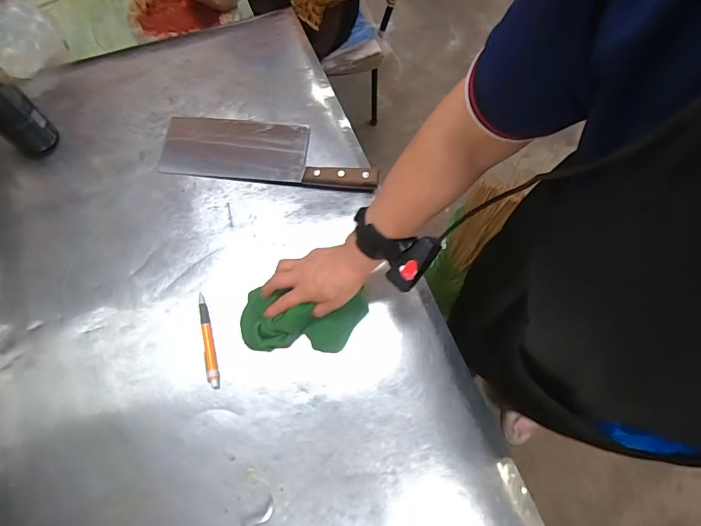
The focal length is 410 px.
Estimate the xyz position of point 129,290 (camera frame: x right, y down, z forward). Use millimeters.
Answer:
(-308, 39, 568)

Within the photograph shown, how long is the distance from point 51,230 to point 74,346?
0.189 m

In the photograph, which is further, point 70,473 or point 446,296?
point 446,296

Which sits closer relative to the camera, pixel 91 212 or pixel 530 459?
pixel 91 212

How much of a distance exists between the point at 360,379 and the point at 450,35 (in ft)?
5.105

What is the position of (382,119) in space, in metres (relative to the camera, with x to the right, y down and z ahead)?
(0.115, -0.512, 1.460)

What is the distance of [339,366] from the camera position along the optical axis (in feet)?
1.781

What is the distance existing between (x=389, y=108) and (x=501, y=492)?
4.220 feet

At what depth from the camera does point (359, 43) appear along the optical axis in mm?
1145

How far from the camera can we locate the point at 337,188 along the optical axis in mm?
631

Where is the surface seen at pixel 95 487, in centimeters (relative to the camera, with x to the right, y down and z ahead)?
(-29.9, 26.3, 48.0)

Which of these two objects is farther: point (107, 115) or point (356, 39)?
point (356, 39)

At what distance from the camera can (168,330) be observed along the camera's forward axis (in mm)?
555

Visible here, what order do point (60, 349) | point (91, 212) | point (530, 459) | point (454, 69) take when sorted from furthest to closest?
point (454, 69)
point (530, 459)
point (91, 212)
point (60, 349)

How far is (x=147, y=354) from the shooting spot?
1.769 ft

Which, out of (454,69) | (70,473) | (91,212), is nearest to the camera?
(70,473)

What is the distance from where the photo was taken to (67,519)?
0.466 meters

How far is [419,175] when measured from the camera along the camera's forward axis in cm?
39.4

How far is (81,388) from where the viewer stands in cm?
51.6

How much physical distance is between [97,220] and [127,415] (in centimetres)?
29.1

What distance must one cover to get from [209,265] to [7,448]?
32.0cm

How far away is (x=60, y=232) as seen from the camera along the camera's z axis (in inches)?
23.79
